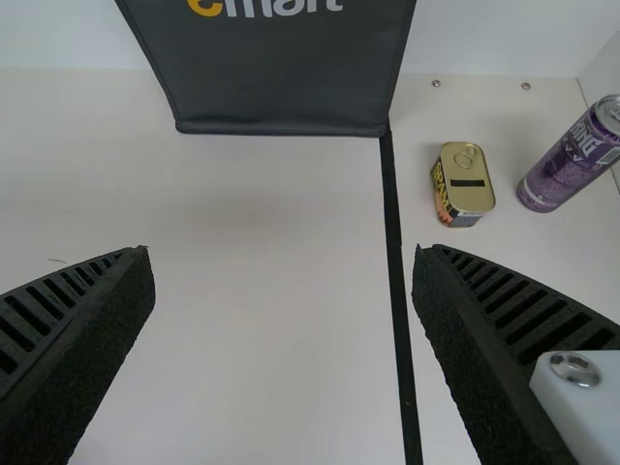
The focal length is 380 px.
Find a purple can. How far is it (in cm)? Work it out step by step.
Location: (586, 150)
Edges: (561, 139), (598, 176)
Apparent span = sqrt((598 - 561)^2 + (176 - 139)^2) = 52 px
Real span: about 5.6 cm
Distance = focal length * real span / apparent span = 380 * 5.6 / 52 = 40.9 cm
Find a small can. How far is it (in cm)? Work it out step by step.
Location: (463, 189)
Edges: (450, 143), (471, 225)
Apparent span = sqrt((471 - 450)^2 + (225 - 143)^2) = 85 px
Real span: about 10.9 cm
Distance = focal length * real span / apparent span = 380 * 10.9 / 85 = 48.7 cm
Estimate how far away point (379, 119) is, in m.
0.518
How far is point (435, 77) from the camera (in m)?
0.594
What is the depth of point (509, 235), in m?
0.478
